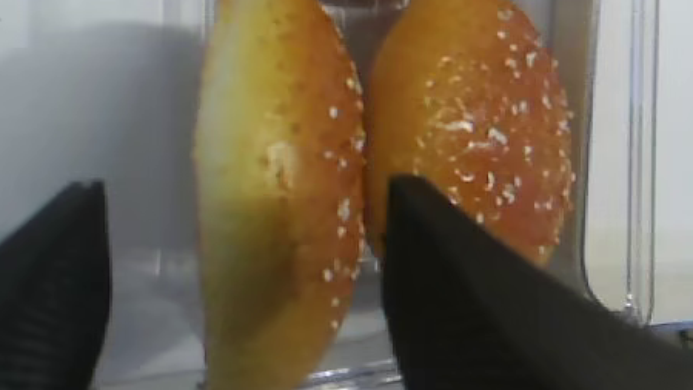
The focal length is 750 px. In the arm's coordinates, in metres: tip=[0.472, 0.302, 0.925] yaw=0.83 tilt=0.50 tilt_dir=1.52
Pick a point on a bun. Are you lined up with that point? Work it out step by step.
Bun: at (277, 137)
Going straight down, the gripper lands at: (222, 243)
Error right in the picture ≈ 0.010 m
Error up in the picture ≈ 0.017 m
Picture right, in the arm's axes = (cos(yaw), sin(yaw)) = (cos(0.83), sin(0.83)) = (0.675, 0.738)
Picture up, in the arm's axes = (-sin(yaw), cos(yaw)) = (-0.738, 0.675)
Move = error right * picture right + error up * picture up = 0.010 * (0.675, 0.738) + 0.017 * (-0.738, 0.675) = (-0.006, 0.019) m
Goal = tip + move = (0.472, 0.302) + (-0.006, 0.019) = (0.466, 0.321) m
Length of the move = sqrt((-0.006)^2 + 0.019^2) = 0.01992 m
Lined up (within 0.02 m)? 0.01992 < 0.02, so yes
